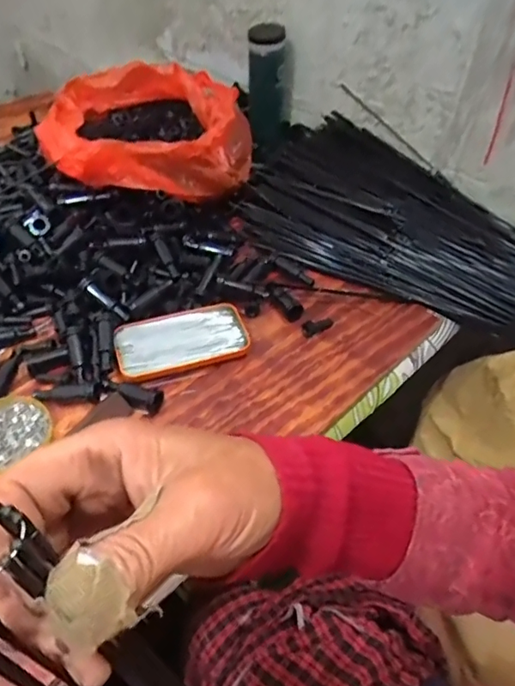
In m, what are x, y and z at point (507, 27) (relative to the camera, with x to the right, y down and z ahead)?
(0.268, -0.339, 0.567)

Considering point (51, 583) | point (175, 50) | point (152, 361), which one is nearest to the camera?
point (51, 583)

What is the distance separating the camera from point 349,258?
723 millimetres

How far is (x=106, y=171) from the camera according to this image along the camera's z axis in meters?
0.675

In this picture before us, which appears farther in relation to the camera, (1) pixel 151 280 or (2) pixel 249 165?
(2) pixel 249 165

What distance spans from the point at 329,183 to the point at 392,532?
0.640 meters

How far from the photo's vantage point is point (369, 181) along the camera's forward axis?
0.793 m

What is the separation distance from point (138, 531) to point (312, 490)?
3.15 inches

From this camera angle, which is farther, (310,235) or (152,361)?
(310,235)

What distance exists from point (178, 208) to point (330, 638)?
1.782 ft

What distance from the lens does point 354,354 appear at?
24.29 inches

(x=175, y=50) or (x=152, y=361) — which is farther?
(x=175, y=50)

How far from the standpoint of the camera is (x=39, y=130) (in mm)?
710

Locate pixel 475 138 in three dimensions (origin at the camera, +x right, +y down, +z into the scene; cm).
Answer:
(30.9, -28.9, 74.7)

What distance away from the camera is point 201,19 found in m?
1.011

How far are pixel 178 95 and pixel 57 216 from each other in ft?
0.907

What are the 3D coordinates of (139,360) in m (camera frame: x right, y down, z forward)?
(-0.130, 0.019, 0.584)

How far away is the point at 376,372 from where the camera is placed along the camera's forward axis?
597mm

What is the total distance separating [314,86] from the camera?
88.9 centimetres

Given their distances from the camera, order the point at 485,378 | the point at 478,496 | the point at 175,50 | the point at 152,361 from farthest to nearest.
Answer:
the point at 175,50 → the point at 485,378 → the point at 152,361 → the point at 478,496

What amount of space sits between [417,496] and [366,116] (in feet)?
2.457

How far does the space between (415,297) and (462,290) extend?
6.4 centimetres

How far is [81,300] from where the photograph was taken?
0.606 metres
